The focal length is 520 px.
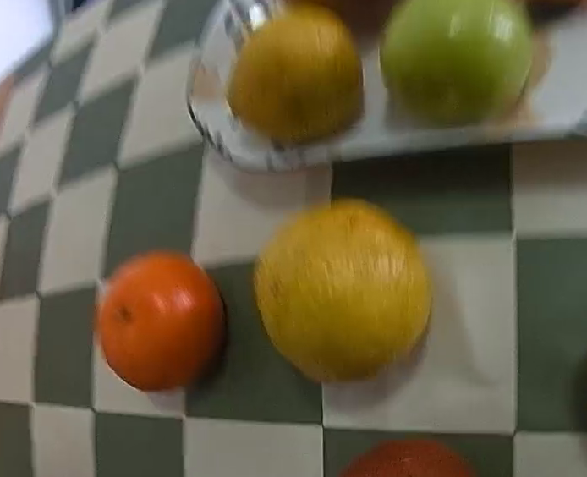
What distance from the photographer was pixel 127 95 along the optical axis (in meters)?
0.348

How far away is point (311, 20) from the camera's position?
0.196m

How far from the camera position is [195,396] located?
0.243 metres

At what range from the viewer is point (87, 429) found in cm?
28.4

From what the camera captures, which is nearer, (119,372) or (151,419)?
(119,372)

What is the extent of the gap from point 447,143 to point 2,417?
0.369m

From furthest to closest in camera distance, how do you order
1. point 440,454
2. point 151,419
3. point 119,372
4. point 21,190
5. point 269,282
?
point 21,190 > point 151,419 > point 119,372 > point 269,282 > point 440,454

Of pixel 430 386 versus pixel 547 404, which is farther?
pixel 430 386

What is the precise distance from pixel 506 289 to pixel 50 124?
1.267 feet

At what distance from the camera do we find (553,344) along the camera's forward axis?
16.5 cm

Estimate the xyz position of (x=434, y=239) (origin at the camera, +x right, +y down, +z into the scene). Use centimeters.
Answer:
(5.5, 0.0, 20.1)

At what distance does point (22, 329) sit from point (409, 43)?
326 millimetres

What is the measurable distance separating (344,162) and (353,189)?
0.59 inches

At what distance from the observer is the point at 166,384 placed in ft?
0.711

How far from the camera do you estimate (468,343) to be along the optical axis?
7.18 inches

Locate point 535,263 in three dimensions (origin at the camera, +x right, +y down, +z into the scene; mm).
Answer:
(88, 7, 177)

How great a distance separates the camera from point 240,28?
0.275 meters
